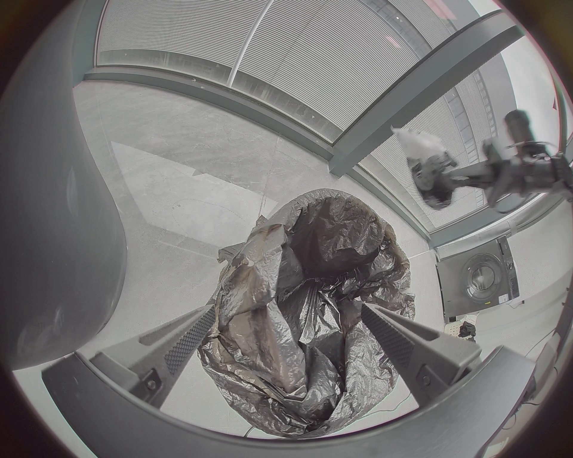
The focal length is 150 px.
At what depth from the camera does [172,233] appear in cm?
26.9

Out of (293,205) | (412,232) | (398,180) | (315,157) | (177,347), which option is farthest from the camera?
(412,232)

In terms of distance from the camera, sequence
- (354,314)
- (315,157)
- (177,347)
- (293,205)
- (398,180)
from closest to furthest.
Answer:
(177,347)
(293,205)
(354,314)
(315,157)
(398,180)

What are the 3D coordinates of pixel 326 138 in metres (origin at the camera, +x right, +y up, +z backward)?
(0.193, 0.442, -0.679)

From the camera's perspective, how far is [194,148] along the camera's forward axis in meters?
0.366

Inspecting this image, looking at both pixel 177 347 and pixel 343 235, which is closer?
pixel 177 347

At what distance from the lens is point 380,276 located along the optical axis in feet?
0.661

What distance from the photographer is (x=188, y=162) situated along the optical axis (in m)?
0.344

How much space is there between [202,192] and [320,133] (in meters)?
0.610

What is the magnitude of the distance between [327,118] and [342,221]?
63.1 cm

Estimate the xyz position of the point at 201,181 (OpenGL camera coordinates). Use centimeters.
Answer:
(-21.3, 11.8, -34.5)

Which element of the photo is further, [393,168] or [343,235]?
[393,168]

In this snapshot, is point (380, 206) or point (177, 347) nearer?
point (177, 347)

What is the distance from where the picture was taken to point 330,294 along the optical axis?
25.7cm

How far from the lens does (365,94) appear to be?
0.457m

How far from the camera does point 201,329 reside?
0.234ft

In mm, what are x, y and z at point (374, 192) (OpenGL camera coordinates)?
(523, 220, -832)

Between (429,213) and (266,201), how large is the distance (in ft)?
4.621

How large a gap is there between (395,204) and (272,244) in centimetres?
111.0

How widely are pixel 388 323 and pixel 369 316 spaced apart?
0.060 feet

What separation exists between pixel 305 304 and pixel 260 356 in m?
0.197

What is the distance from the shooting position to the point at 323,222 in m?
0.186

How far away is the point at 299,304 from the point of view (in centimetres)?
25.7
